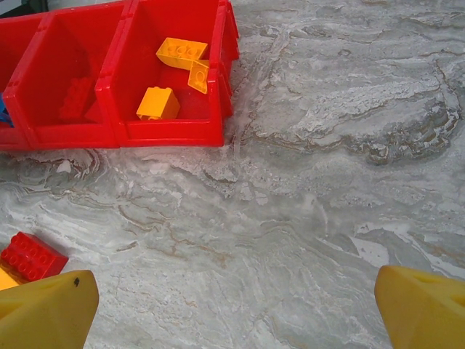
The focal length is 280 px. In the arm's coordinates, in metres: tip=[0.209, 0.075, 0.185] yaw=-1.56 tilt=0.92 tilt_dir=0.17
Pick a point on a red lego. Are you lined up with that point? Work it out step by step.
Red lego: at (27, 254)
Spot straight below the gripper: (279, 301)
Gap right in the picture ≈ -0.254 m
Gap up in the picture ≈ 0.050 m
Picture right, in the arm's axes = (cos(yaw), sin(yaw)) = (cos(-1.56), sin(-1.56)) = (0.011, -1.000)
Picture up, in the arm's axes = (-sin(yaw), cos(yaw)) = (1.000, 0.011)
Move = gap right × picture right + gap up × picture up = -0.254 × (0.011, -1.000) + 0.050 × (1.000, 0.011) = (0.047, 0.255) m
Goal = tip + move = (0.209, 0.075) + (0.047, 0.255) = (0.256, 0.330) m
Length of the move = √(0.047² + 0.255²) = 0.259 m
Lined up (within 0.02 m)? 0.259 ≥ 0.02, so no
